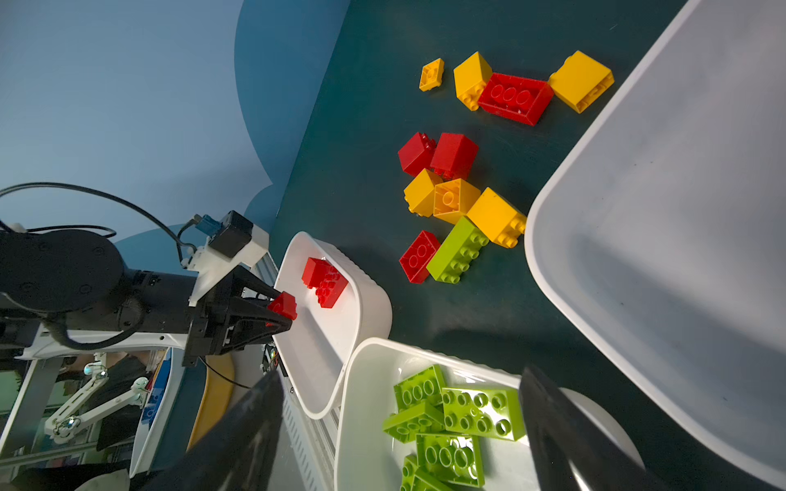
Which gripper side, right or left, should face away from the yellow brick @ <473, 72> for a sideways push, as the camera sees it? Left
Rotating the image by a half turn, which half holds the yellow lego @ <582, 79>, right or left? Left
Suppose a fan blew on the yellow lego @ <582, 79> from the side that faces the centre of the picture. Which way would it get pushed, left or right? Right
